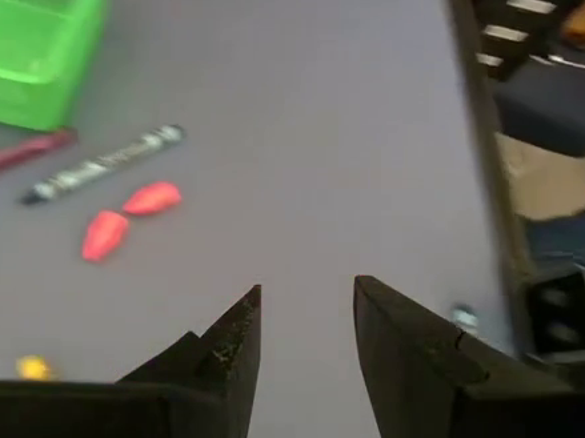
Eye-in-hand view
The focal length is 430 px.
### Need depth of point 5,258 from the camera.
~19.1 cm

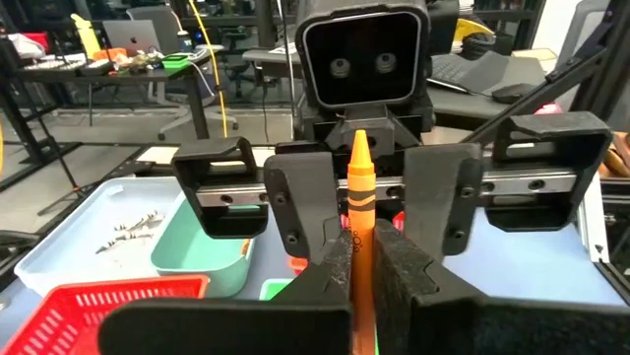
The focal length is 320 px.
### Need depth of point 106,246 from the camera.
~43.0 cm

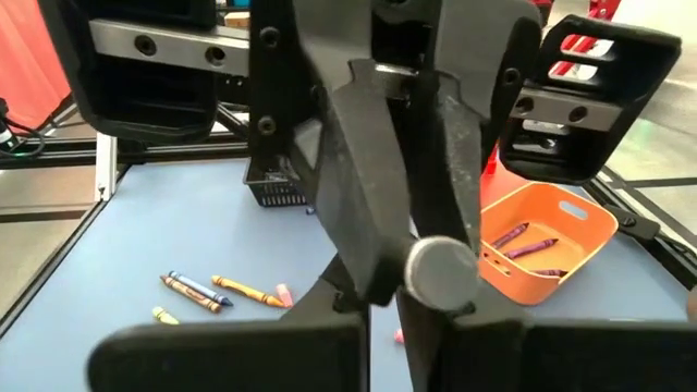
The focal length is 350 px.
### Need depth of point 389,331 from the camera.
~34.8 cm

